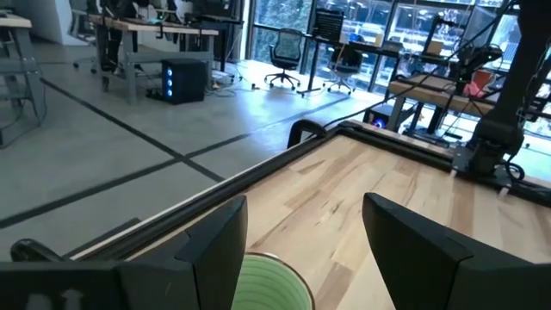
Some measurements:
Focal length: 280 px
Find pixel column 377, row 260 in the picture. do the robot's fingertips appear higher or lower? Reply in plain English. In the picture, the robot's fingertips appear higher than pixel column 377, row 260.
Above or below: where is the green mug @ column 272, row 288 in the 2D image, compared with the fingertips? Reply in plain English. In the 2D image, the green mug @ column 272, row 288 is below the fingertips.
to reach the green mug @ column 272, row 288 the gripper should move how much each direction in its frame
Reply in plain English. I can touch the green mug @ column 272, row 288 with my fingertips by moving 1.5 centimetres left, 11.2 centimetres down and 7.0 centimetres forward.
